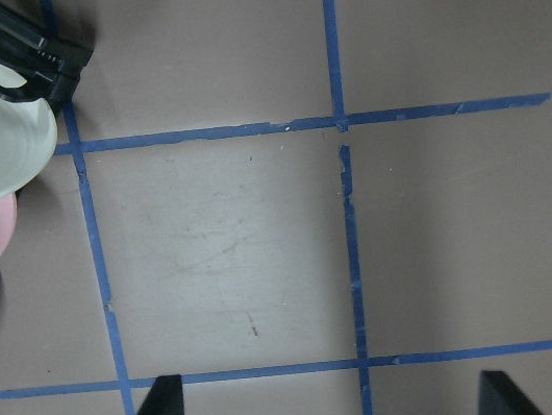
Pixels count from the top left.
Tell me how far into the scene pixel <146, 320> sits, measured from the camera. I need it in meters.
approx. 0.474 meters
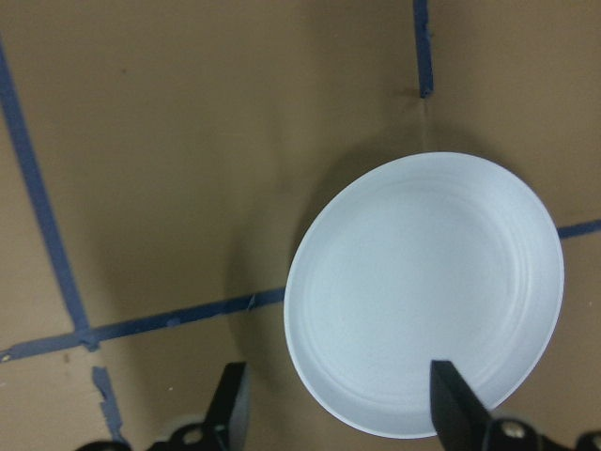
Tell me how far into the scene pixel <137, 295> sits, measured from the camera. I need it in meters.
approx. 0.275 meters
